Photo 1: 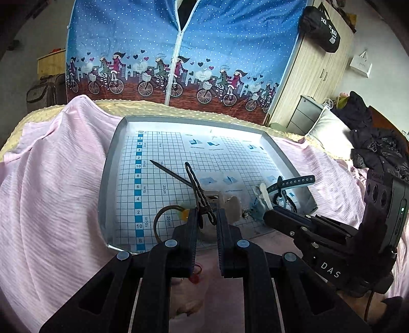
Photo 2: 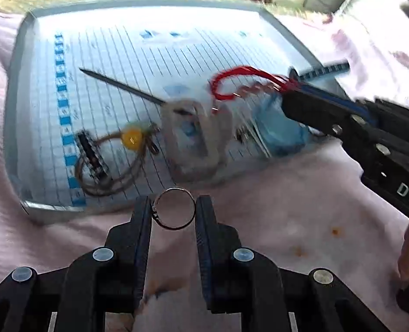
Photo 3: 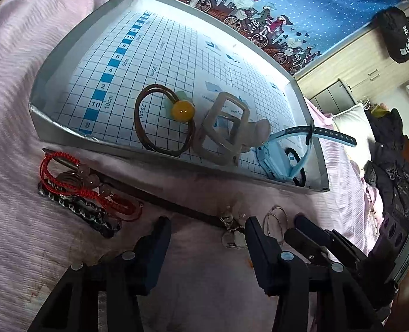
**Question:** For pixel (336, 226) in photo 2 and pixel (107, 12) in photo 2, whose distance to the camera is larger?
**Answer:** pixel (107, 12) in photo 2

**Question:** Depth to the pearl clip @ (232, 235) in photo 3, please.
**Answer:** ~12.9 centimeters

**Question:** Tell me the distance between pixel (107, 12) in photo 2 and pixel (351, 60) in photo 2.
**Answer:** ~38.9 centimeters

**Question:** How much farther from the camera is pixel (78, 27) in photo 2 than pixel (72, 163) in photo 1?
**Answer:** 8.6 centimeters

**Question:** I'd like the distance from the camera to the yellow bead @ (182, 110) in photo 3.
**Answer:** ~13.0 centimeters

